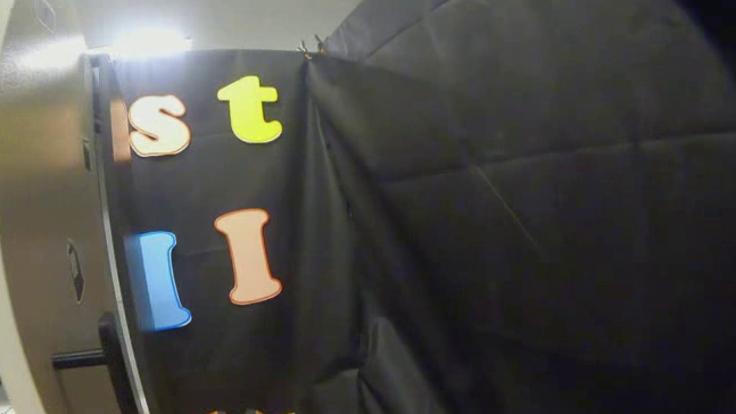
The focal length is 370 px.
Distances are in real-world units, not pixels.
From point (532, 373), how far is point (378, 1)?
3.395 ft

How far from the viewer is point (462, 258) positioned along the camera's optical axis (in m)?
0.766

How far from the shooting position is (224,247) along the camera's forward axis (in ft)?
3.251

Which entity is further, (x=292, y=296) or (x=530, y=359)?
(x=292, y=296)

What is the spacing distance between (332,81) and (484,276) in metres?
0.830

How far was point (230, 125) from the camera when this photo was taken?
1.085 m

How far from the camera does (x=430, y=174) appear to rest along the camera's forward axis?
82.2cm

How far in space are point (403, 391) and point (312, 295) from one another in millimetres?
455

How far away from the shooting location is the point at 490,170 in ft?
2.214

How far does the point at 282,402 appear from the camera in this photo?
1030 mm

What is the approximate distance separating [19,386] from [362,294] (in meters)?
1.107

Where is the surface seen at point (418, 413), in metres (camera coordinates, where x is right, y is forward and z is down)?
(0.197, 0.901, 0.645)

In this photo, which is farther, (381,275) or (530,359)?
(381,275)

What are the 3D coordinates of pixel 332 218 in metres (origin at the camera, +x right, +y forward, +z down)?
(-0.114, 1.178, 0.044)

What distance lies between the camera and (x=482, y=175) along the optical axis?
0.692 meters

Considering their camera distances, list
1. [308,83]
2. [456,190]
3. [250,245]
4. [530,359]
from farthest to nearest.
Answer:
[308,83] → [250,245] → [456,190] → [530,359]

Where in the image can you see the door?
(32, 276)

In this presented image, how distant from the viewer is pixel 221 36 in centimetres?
138.0
